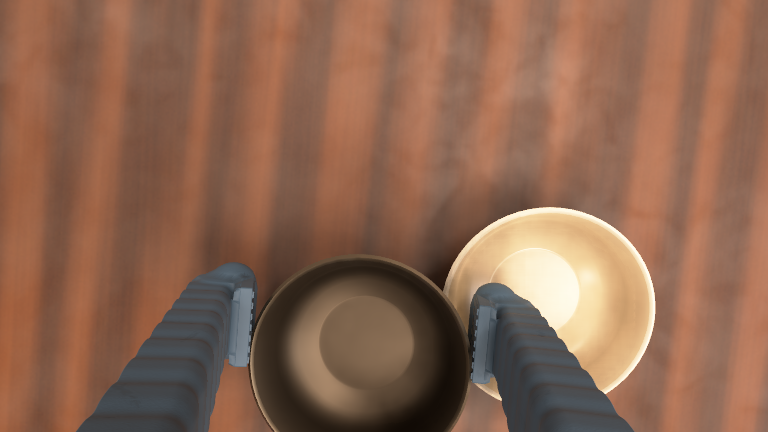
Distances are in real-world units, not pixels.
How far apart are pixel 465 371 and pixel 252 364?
0.343 feet

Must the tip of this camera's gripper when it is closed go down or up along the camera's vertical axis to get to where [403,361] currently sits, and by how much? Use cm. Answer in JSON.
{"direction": "down", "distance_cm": 2.6}

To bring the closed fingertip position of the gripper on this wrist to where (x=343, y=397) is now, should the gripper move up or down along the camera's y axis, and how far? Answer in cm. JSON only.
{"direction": "down", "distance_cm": 4.6}

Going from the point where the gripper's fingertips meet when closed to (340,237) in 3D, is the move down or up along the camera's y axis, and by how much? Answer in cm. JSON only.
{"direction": "up", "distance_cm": 4.2}

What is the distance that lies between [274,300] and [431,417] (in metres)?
0.10

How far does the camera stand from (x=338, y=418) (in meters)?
0.30

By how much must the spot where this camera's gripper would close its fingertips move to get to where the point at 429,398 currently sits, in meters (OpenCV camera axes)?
(0.035, 0.043, 0.001)

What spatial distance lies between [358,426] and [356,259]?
9.9cm

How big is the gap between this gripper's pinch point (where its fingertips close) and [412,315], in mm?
28

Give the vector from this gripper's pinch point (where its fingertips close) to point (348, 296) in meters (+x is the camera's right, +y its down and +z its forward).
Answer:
(-0.009, -0.010, 0.011)

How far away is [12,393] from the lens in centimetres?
32.9

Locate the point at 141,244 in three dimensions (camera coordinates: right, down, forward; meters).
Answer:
(-0.142, 0.017, 0.327)

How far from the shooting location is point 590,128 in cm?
33.4

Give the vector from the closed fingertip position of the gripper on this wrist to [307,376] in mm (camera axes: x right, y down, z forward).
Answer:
(-31, 34, 11)

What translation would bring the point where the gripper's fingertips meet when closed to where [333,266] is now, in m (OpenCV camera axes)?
(-0.014, -0.030, -0.017)

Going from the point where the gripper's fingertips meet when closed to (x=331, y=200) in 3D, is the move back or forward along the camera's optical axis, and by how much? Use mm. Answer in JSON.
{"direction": "forward", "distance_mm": 32}

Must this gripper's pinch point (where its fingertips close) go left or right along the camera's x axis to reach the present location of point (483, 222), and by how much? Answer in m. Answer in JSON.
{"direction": "right", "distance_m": 0.071}

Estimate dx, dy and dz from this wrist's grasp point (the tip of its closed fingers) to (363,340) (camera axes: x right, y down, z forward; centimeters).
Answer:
(0.0, 1.4, 1.3)

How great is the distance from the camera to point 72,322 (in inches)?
12.92

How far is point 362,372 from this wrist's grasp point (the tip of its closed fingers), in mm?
35
